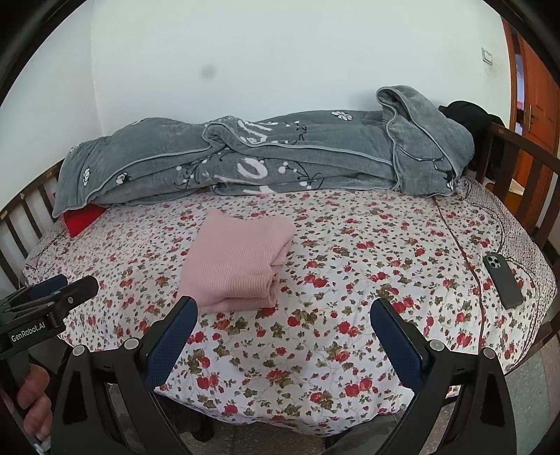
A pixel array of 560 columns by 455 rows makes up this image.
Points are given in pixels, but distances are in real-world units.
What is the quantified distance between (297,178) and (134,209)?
656mm

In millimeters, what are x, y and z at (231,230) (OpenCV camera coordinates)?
(-111, -17, 444)

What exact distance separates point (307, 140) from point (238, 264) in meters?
0.47

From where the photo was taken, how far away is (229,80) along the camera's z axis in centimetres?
74.4

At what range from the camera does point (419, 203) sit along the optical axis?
1.846ft

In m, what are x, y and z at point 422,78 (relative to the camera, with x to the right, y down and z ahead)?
(0.639, -0.742, 0.635)

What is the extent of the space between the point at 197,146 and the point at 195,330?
61.4 centimetres

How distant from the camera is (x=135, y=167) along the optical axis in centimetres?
60.8

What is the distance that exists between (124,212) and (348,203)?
0.86 m

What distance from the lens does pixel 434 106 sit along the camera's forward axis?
0.49 m

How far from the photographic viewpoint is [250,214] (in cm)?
60.1

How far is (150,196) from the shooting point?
28.37 inches

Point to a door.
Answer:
(536,112)

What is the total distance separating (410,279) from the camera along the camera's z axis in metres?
0.34

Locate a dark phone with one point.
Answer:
(502,280)

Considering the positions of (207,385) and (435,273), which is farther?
(435,273)

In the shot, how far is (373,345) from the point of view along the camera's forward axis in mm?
268

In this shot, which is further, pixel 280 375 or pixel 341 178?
pixel 341 178

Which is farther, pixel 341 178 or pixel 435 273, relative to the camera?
pixel 341 178
